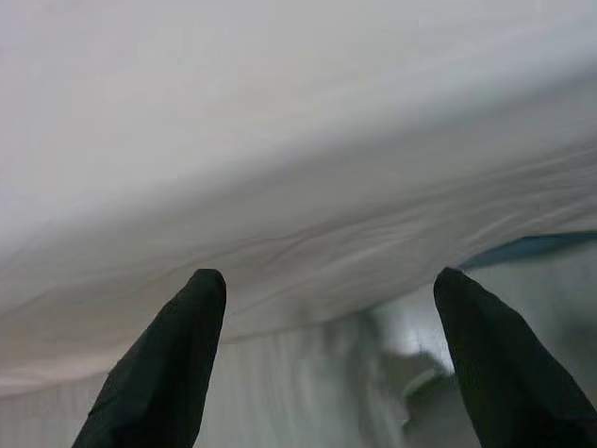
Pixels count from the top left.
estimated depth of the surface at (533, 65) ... 5 inches
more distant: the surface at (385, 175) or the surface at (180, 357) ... the surface at (385, 175)
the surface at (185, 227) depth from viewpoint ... 7 inches
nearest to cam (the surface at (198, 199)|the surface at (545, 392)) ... the surface at (545, 392)
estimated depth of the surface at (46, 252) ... 7 inches
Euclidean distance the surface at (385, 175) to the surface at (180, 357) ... 5 inches
